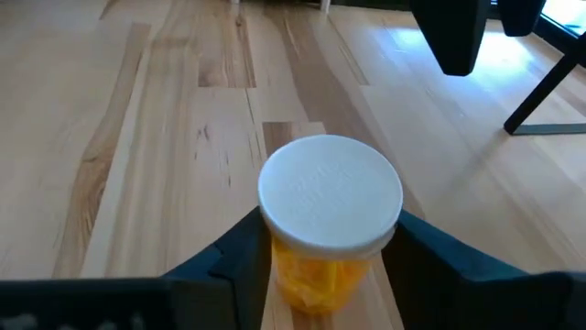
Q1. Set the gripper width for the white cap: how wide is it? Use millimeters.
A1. Roughly 42 millimeters.

